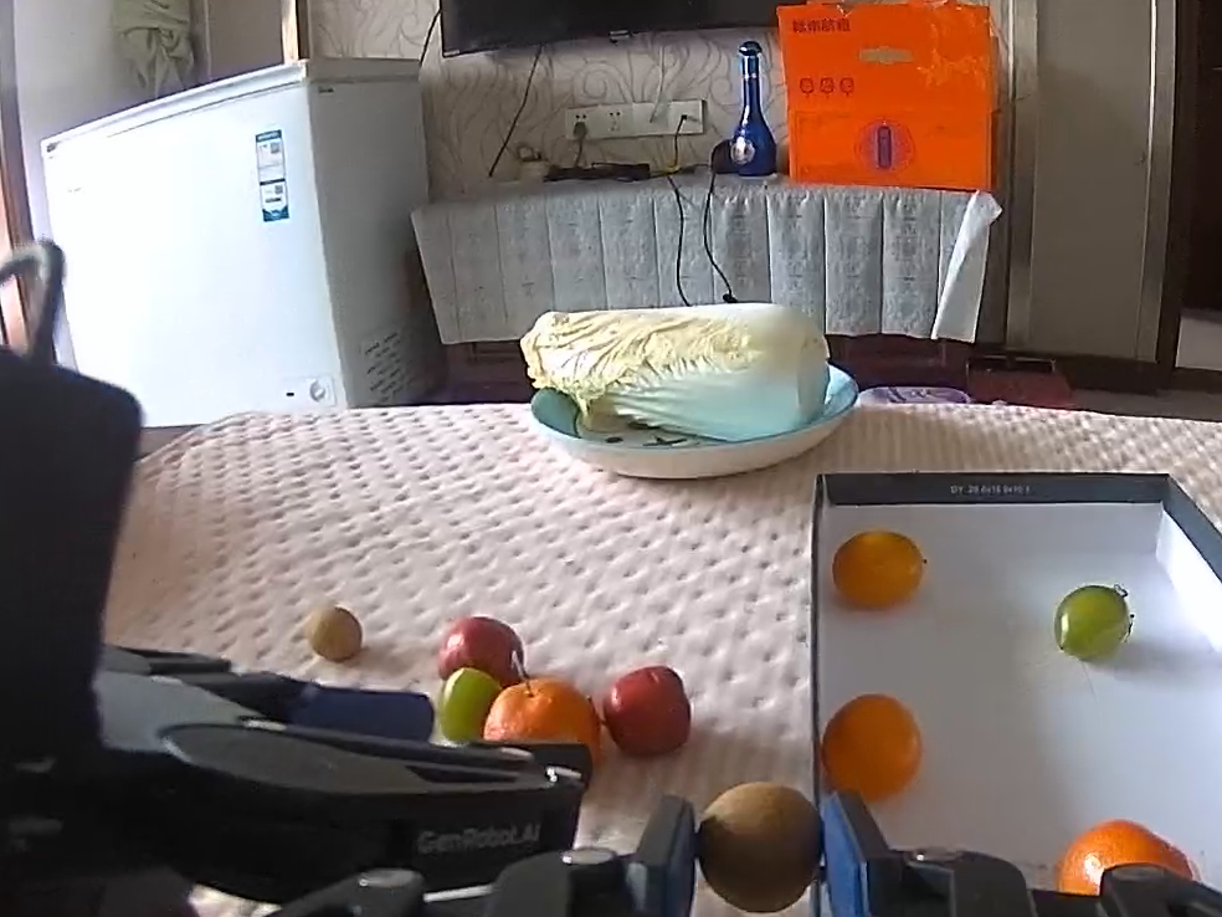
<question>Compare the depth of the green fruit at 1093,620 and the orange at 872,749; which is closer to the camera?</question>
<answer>The orange.</answer>
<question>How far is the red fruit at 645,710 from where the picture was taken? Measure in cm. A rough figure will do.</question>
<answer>About 30 cm.</answer>
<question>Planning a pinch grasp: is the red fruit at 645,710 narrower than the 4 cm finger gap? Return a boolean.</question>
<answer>True</answer>
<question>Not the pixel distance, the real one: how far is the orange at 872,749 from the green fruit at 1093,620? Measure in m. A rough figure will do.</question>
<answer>About 0.12 m.</answer>
